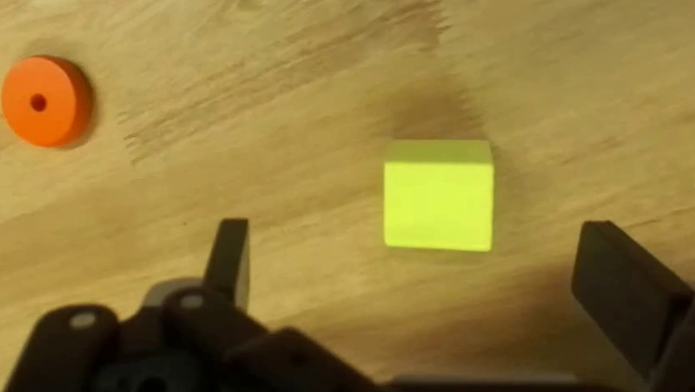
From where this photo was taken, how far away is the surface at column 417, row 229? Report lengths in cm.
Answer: 20.0 centimeters, roughly.
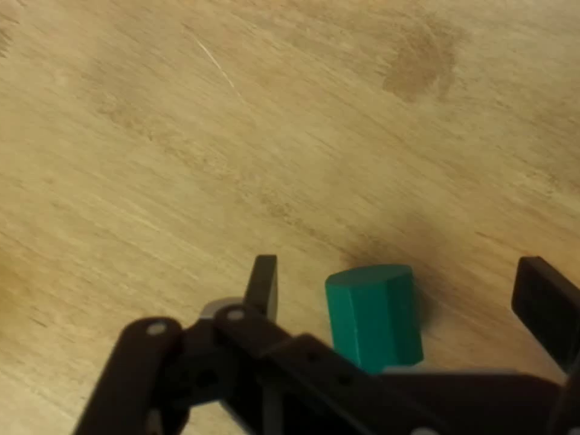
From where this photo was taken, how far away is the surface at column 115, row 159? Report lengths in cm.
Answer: 23.4 centimeters, roughly.
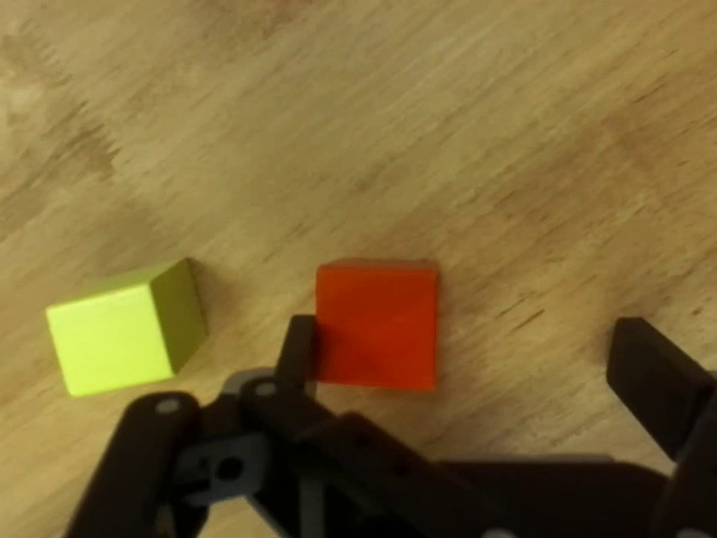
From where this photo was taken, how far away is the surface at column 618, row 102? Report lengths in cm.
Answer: 15.7 centimeters, roughly.
